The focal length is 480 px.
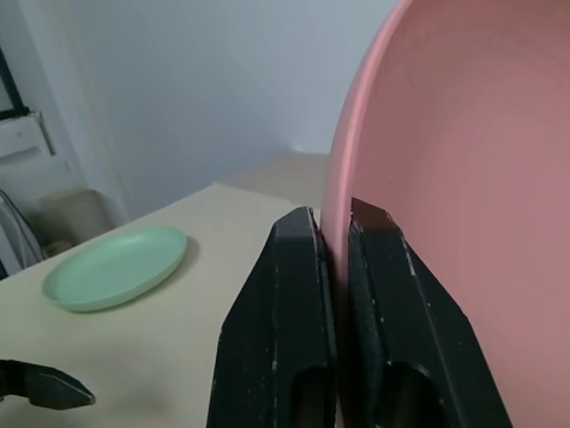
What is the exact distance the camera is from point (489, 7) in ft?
0.440

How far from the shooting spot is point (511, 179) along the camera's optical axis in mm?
150

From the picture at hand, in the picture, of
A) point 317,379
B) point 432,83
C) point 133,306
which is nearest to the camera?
point 317,379

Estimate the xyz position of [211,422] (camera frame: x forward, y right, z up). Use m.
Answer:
(0.059, -0.009, -0.026)

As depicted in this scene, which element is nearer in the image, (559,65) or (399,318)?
(399,318)

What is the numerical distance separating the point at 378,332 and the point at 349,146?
34mm

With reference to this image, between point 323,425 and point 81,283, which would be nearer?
point 323,425

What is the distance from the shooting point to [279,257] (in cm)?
7.3

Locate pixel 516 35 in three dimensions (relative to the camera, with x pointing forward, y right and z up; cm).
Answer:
(14.6, 7.3, 5.7)

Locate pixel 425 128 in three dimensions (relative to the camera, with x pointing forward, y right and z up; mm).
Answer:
(129, 38, 23)

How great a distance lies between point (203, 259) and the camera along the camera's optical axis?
0.630 metres

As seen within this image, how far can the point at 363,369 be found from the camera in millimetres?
67

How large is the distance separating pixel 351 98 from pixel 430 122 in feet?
0.170

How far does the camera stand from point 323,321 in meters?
0.064

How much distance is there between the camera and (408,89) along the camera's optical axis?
4.80 inches

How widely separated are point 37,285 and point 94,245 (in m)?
0.097

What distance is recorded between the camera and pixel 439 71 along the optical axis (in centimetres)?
13.0

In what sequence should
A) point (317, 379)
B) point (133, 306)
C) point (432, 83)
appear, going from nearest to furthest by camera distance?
point (317, 379)
point (432, 83)
point (133, 306)

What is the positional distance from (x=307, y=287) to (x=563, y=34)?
145 millimetres

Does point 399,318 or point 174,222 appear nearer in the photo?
point 399,318

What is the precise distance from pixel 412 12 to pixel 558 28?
0.077 m

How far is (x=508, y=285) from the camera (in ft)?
0.465

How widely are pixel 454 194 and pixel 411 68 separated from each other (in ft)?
0.127
